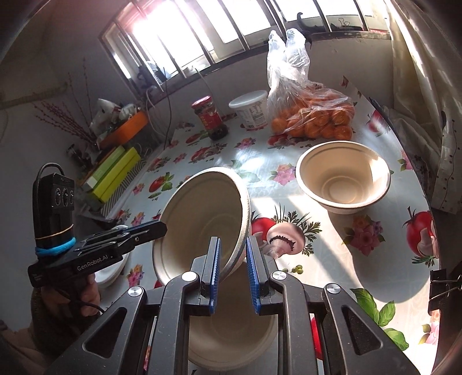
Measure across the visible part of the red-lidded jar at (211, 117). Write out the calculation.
Real size ≈ 5.6 cm
Edges: (202, 123), (218, 113)
Size in the image = sqrt((218 - 202)^2 + (123 - 113)^2) = 19 px
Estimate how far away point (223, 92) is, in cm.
58.2
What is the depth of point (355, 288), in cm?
14.0
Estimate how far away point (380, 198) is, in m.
0.14
